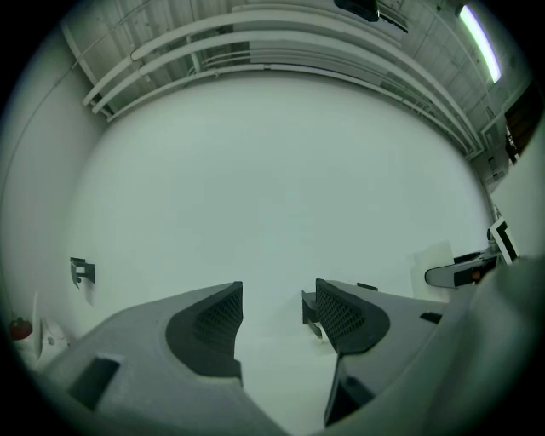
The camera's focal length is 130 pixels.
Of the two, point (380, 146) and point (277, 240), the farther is point (380, 146).
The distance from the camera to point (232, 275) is 31 cm.
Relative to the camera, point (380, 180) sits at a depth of 41 cm.
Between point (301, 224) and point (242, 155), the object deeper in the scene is point (242, 155).
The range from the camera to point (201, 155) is 43 cm.
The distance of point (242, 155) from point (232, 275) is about 39 cm.
